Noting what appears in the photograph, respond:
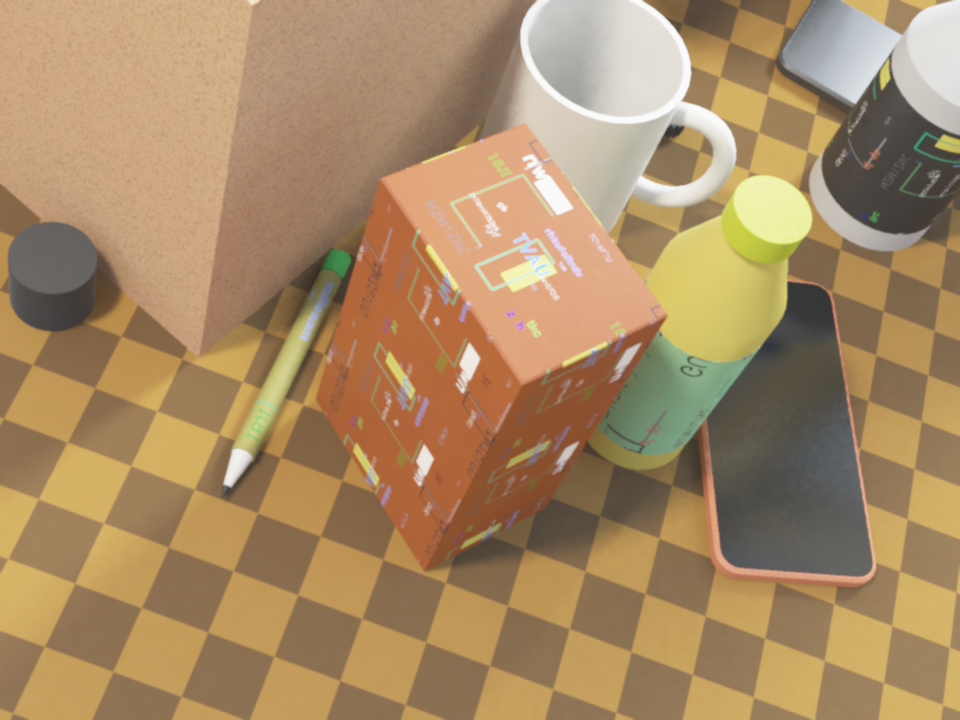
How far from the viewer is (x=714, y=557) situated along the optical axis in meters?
0.66

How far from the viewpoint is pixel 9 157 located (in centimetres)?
65.4

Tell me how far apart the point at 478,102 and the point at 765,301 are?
8.40 inches

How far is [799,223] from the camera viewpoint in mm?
555

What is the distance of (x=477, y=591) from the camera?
2.074 feet

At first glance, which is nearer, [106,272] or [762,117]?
[106,272]

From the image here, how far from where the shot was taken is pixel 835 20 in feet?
2.77

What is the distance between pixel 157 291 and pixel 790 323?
0.30 metres

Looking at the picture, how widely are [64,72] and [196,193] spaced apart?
7.0 centimetres

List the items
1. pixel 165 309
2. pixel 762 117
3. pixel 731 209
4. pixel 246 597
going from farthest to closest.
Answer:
pixel 762 117 > pixel 165 309 > pixel 246 597 > pixel 731 209

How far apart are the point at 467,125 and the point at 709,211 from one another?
0.13m

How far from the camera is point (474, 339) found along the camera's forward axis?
51.2cm

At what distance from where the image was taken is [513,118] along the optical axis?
676 mm

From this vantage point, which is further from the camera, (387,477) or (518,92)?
(518,92)

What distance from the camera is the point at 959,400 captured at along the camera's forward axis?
741mm

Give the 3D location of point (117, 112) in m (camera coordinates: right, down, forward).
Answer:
(-0.135, -0.092, 0.569)

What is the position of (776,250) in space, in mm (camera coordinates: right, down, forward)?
(107, -40, 552)
